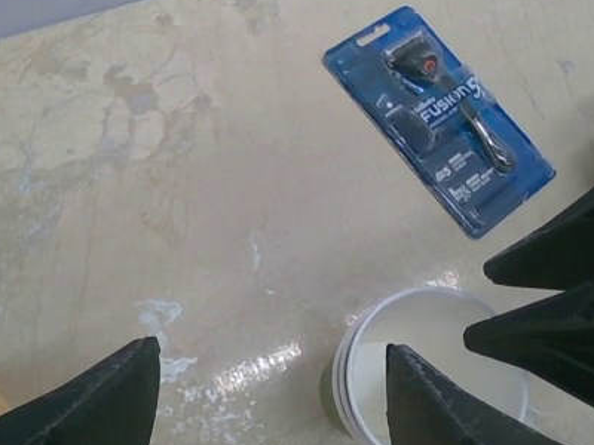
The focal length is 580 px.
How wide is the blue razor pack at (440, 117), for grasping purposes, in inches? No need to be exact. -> about 3 inches
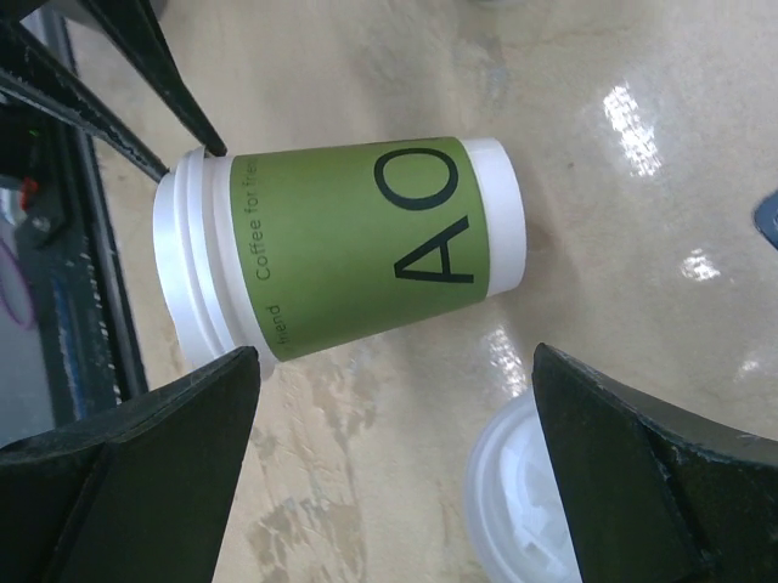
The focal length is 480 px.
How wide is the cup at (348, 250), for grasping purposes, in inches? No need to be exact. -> about 3 inches
